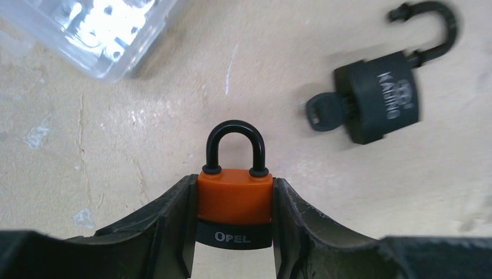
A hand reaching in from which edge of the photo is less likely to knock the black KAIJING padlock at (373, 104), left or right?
left
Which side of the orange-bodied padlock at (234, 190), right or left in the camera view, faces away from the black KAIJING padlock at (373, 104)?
left
